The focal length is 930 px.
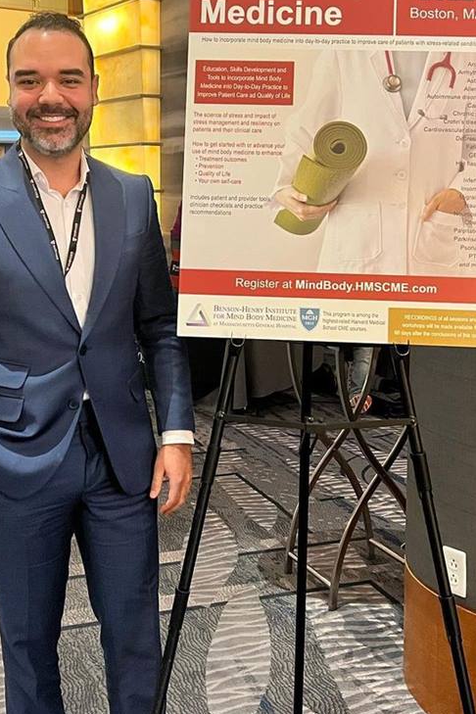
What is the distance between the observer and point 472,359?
2.29m

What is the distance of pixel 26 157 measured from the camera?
1791mm

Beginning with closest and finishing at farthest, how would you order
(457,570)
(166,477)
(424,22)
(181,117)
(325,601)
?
(424,22)
(166,477)
(457,570)
(325,601)
(181,117)

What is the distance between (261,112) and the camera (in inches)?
66.5

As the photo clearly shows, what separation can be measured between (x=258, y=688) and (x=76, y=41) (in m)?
1.82

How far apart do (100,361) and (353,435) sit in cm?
305

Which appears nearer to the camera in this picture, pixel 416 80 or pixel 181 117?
pixel 416 80

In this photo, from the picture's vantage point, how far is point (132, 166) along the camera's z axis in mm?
8065

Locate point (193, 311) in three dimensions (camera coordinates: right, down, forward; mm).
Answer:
(-83, -84, 1726)

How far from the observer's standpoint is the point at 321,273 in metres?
1.71

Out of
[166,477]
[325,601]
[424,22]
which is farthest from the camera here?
[325,601]

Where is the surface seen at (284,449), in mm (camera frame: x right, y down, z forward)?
(241, 476, 4900)

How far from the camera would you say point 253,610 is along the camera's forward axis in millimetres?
3099

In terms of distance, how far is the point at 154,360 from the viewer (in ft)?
6.45

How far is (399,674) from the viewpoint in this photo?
2.74 m

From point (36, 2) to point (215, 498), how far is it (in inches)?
446

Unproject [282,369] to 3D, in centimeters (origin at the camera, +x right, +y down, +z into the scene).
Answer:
(27, 7, 560)

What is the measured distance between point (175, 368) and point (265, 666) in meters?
1.22

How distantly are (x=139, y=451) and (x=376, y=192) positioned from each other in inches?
26.8

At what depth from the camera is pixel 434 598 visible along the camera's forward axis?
2.47 metres

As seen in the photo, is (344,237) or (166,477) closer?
(344,237)

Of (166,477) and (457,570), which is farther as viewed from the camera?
(457,570)

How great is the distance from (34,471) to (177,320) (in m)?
0.39
